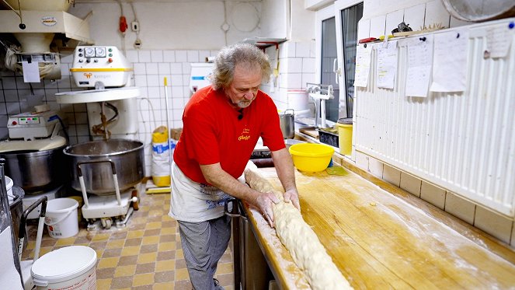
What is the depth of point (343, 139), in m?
1.938
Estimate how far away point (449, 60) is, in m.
1.021
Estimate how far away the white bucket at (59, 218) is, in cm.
279.3
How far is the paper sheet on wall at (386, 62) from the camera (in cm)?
133.9
